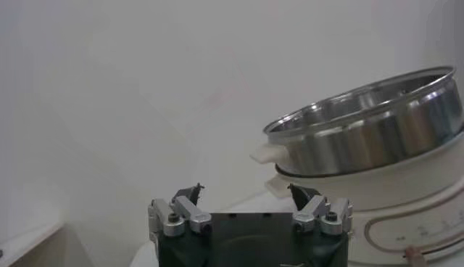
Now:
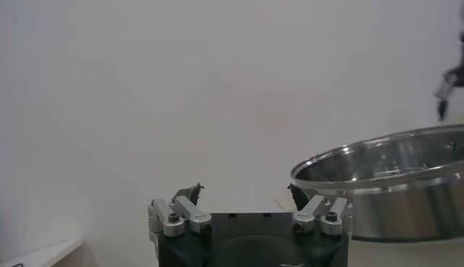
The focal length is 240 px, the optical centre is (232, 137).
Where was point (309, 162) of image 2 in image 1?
[281, 121]
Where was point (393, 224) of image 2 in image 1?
[352, 157]
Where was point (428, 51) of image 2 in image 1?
[385, 13]
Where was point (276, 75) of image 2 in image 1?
[245, 41]
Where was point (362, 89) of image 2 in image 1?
[327, 52]
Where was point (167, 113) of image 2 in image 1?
[138, 87]
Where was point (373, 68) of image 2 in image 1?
[337, 31]
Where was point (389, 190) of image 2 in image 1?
[348, 127]
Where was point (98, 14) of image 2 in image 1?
out of view
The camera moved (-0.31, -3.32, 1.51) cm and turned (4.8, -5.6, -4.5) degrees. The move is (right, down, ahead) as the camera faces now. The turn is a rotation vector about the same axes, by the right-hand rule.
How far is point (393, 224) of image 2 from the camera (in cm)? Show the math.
In image 1: (352, 157)
Lens distortion: small
Without the rotation = (352, 157) rotated by (-4.8, 5.6, 4.5) degrees = (382, 190)
Disparity in y = 190 - 224 = -34 px
Pixels from centre = 190 - 137 = 53 px
Depth = (focal length × move down - pixels from centre × move ahead) / disparity = (240 × (-3.32) - 53 × 1.51) / (-34) = (-796.8 - 80.03) / (-34) = -876.83 / (-34) = 25.8 cm
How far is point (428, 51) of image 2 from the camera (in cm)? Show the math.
In image 1: (385, 13)
Lens distortion: small
Without the rotation = (385, 13) rotated by (-4.8, 5.6, 4.5) degrees = (423, 43)
Disparity in y = 43 - 51 = -8 px, too small to triangulate
Depth ≈ 74.0 cm
